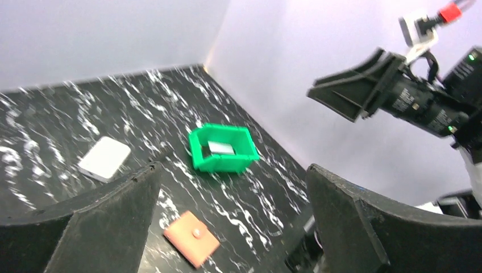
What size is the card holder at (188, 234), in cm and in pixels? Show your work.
Physical size ≈ 10.8 cm
Edge pixels: (175, 220), (210, 255)
Size in pixels = √((210 - 175)² + (255 - 220)²) = 49 px
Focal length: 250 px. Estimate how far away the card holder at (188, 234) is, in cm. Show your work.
Distance from the camera = focal length × physical size / size in pixels = 250 × 10.8 / 49 = 55.1 cm
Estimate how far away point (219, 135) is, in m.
0.753
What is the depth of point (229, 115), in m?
0.917
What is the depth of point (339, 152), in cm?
82.6
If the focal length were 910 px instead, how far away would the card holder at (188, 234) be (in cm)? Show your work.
Distance from the camera = focal length × physical size / size in pixels = 910 × 10.8 / 49 = 200.6 cm
